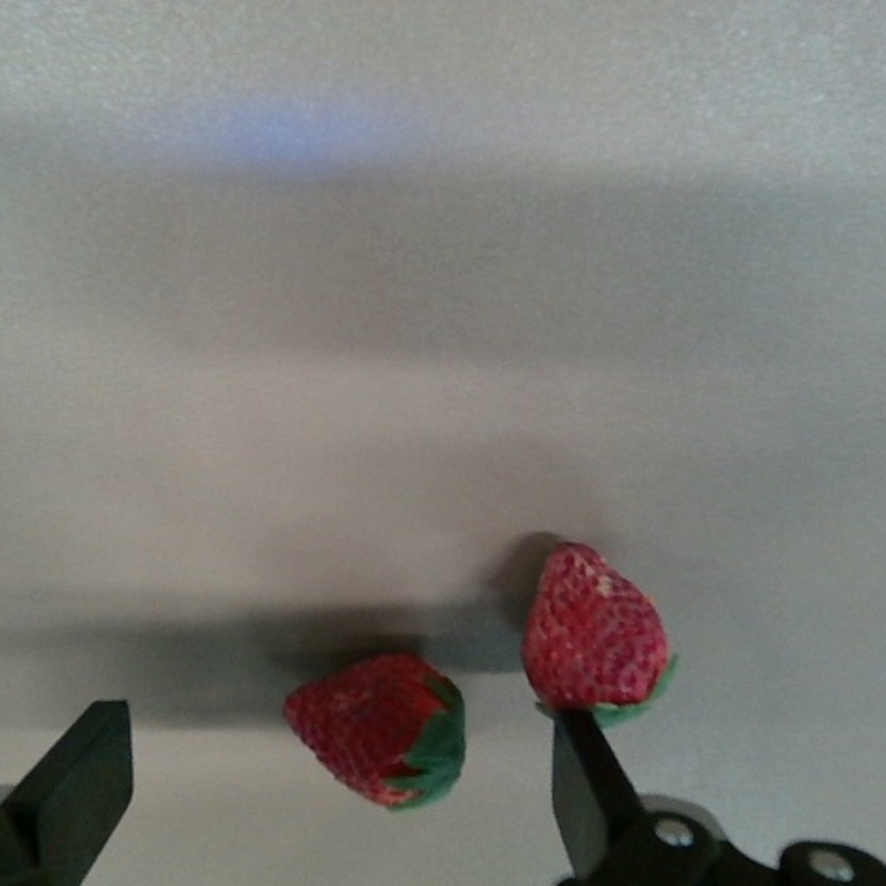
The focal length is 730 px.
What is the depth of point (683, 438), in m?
0.15
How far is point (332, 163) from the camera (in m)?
0.12
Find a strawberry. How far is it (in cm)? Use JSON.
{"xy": [381, 721], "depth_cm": 14.8}
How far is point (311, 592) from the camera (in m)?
0.16
